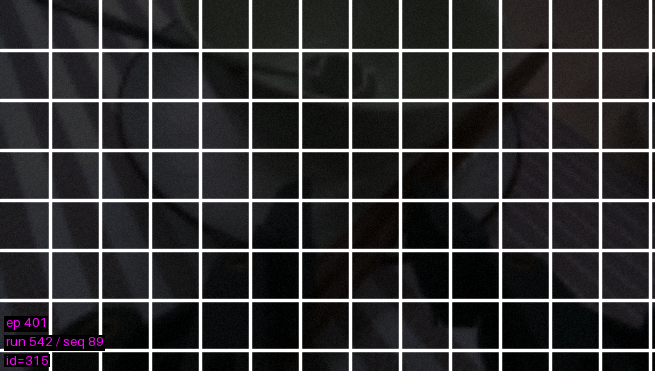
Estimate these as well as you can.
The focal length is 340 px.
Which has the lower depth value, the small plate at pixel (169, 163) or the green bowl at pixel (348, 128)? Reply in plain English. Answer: Of the small plate at pixel (169, 163) and the green bowl at pixel (348, 128), the camera is closer to the green bowl.
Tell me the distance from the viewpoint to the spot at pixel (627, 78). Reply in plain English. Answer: The camera sees the spot at pixel (627, 78) at a depth of 26.2 cm.
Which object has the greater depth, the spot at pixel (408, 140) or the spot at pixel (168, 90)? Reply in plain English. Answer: Checking the spot at pixel (408, 140) against the spot at pixel (168, 90), the farther from the camera turns out to be the spot at pixel (168, 90).
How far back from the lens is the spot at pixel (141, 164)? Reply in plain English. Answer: The spot at pixel (141, 164) has a depth from the camera of 11.9 cm.
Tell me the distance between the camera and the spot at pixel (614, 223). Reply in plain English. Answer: Looking through the camera, the spot at pixel (614, 223) is about 17.3 cm away.
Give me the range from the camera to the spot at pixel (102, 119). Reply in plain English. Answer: From where the picture was taken, the spot at pixel (102, 119) is about 17.1 cm away.
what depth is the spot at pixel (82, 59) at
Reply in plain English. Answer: The spot at pixel (82, 59) appears at a camera distance of 19.6 cm.
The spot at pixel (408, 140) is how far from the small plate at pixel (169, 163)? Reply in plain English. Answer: As the crow flies, the small plate at pixel (169, 163) to the spot at pixel (408, 140) is 9.9 cm.
